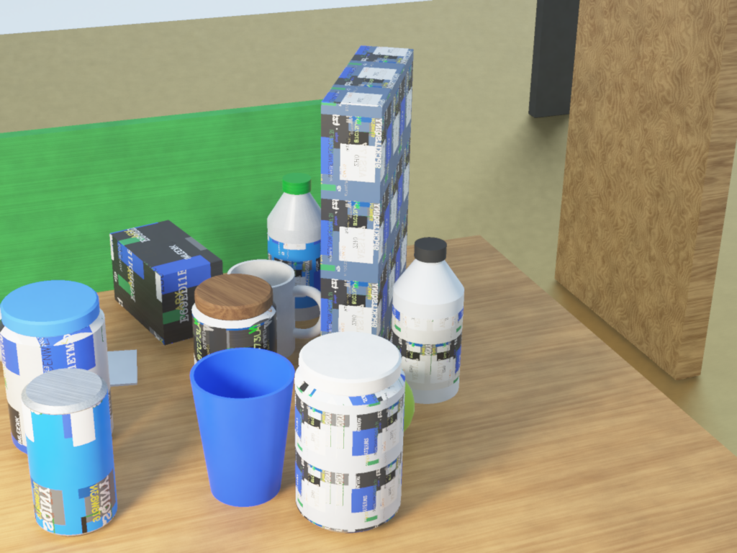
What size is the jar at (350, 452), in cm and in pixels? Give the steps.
Actual size: about 16.0 cm
Edge pixels: (350, 332), (350, 532)
Size in pixels = 532 - 332 = 200 px
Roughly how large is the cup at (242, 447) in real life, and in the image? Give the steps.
Actual size: about 13.2 cm
Edge pixels: (242, 348), (242, 506)
Size in pixels = 506 - 348 = 158 px
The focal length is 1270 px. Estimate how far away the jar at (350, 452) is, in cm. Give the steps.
Depth = focal length * actual size / size in pixels = 1270 * 16.0 / 200 = 101.6 cm
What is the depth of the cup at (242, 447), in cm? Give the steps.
Depth = focal length * actual size / size in pixels = 1270 * 13.2 / 158 = 106.1 cm
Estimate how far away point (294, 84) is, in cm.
485.7
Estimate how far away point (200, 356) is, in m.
1.192
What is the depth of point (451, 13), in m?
5.891
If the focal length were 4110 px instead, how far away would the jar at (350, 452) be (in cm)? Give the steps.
Depth = focal length * actual size / size in pixels = 4110 * 16.0 / 200 = 328.8 cm
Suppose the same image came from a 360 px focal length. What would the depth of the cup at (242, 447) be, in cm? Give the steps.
Depth = focal length * actual size / size in pixels = 360 * 13.2 / 158 = 30.1 cm
